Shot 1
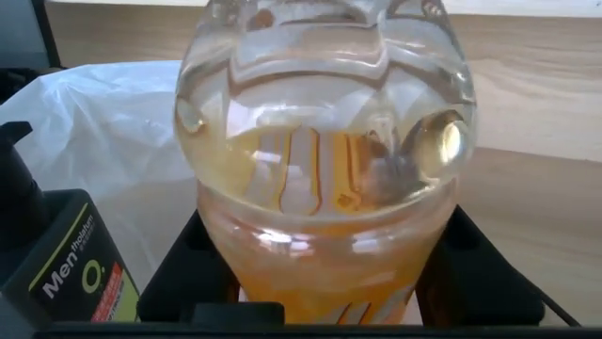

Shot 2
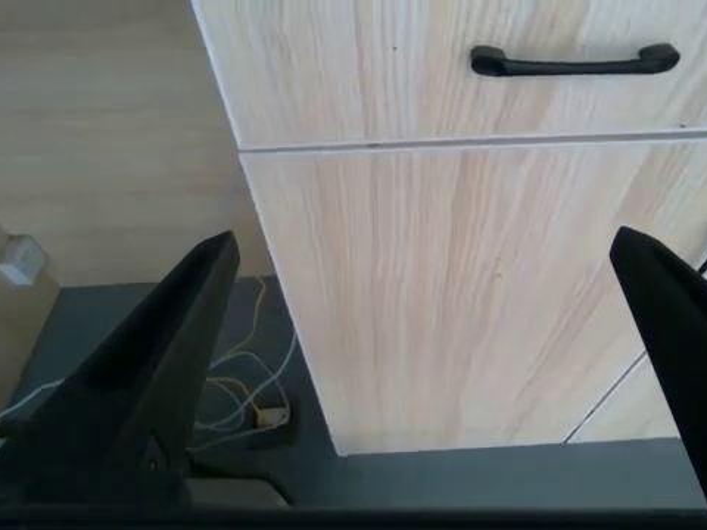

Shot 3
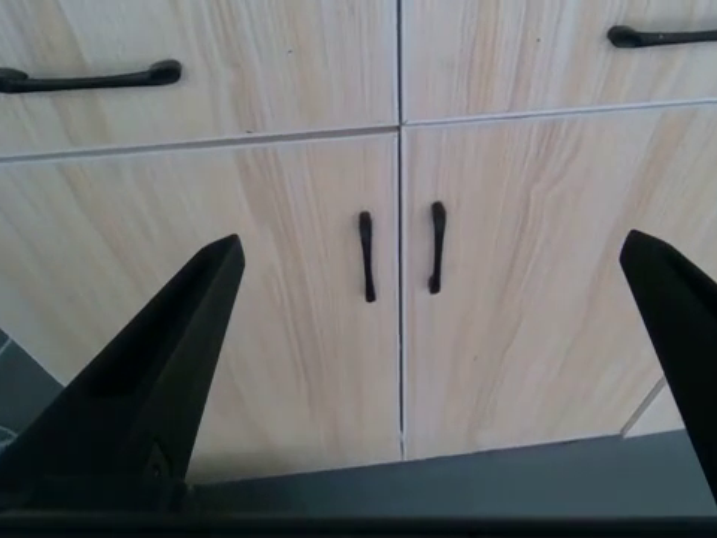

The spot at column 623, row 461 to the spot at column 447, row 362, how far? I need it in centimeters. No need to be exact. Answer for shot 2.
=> about 58 cm
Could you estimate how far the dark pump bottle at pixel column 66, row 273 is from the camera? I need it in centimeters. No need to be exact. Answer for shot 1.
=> about 12 cm
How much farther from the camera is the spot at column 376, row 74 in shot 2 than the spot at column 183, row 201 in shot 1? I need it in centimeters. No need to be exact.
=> 5 cm
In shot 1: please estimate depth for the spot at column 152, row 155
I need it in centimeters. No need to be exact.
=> about 23 cm
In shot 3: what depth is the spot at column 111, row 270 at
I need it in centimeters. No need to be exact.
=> about 52 cm
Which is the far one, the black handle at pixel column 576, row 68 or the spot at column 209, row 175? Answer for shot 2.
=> the spot at column 209, row 175
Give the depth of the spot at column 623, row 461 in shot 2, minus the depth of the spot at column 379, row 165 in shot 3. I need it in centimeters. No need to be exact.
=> 54 cm
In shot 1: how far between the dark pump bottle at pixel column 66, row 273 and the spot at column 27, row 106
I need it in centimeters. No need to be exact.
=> about 11 cm
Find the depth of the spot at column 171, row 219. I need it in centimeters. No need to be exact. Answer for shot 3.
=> about 46 cm
